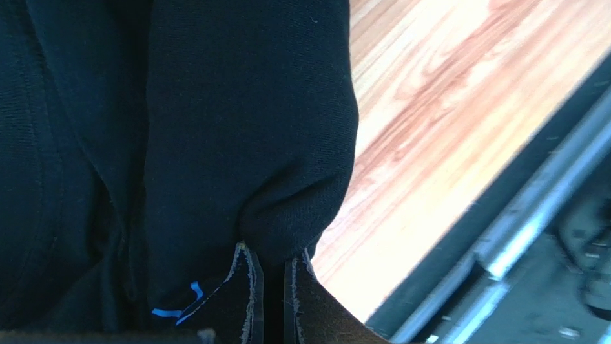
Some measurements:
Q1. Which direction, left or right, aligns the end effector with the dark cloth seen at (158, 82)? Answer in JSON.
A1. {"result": "left"}

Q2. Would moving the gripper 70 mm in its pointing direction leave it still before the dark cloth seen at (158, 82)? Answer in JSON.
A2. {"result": false}

